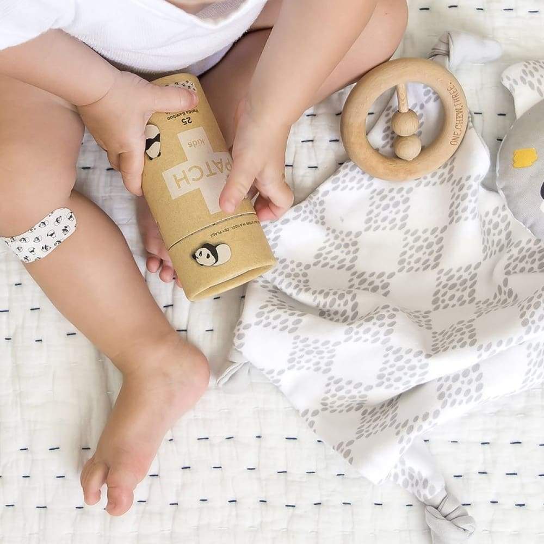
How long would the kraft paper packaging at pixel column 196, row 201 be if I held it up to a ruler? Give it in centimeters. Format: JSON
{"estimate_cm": 10.6}
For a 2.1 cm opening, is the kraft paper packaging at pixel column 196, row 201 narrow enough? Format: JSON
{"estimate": false}
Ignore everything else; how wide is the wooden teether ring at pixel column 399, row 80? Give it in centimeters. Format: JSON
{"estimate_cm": 7.1}
